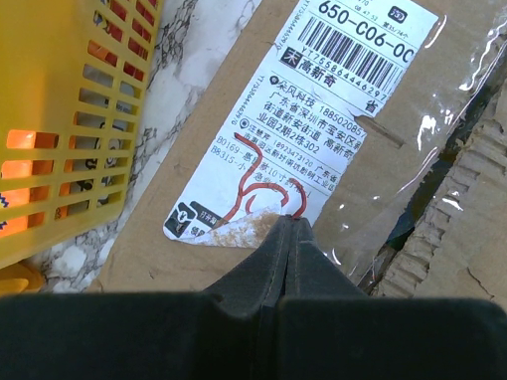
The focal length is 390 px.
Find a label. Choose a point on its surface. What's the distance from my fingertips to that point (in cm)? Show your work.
Where the fingertips would meet: at (293, 226), depth ~ 14.9 cm
Label: at (283, 147), depth ~ 14.9 cm
Forward = object depth - fingertip depth = 14.9 - 14.9 = 0.0 cm
Right of the fingertips ~ -0.4 cm
Down from the fingertips ~ -3.0 cm
Straight-line distance = sqrt(forward**2 + right**2 + down**2) = sqrt(0.0**2 + (-0.4)**2 + (-3.0)**2) = 3.0 cm
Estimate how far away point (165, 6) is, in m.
0.343
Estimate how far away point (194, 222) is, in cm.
14.9
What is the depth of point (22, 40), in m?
0.179
